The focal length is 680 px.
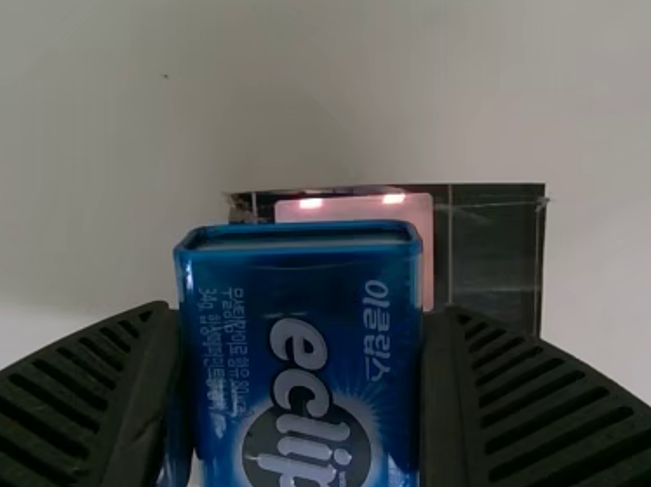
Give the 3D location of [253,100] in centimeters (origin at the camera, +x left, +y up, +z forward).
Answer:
(1.5, 2.9, 13.9)

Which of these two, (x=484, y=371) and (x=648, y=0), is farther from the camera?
(x=648, y=0)

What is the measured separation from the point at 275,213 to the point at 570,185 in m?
0.065

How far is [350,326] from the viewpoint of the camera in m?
0.110

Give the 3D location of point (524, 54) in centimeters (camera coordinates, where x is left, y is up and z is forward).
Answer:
(-4.2, 4.0, 14.2)

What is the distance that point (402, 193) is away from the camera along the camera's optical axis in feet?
0.478

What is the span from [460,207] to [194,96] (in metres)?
0.061

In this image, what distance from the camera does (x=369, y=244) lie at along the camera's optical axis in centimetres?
10.9

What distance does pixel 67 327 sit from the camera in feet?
0.477

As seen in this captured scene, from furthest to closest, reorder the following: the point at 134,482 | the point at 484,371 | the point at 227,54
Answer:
the point at 227,54
the point at 484,371
the point at 134,482

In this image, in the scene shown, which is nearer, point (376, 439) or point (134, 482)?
point (134, 482)

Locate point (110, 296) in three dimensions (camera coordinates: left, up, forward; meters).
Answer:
(0.045, -0.011, 0.145)

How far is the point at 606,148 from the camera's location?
5.83 inches

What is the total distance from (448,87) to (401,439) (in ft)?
0.239

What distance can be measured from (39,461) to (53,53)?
0.083 meters

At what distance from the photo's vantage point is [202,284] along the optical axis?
110 millimetres

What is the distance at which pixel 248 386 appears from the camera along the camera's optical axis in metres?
0.112

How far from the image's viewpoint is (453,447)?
0.086 metres

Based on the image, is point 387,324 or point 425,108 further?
point 425,108

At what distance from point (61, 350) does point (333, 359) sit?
0.043m

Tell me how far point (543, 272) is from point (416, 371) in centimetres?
5.5

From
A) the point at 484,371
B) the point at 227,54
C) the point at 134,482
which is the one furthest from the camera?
the point at 227,54

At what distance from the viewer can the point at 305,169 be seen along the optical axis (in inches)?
5.64
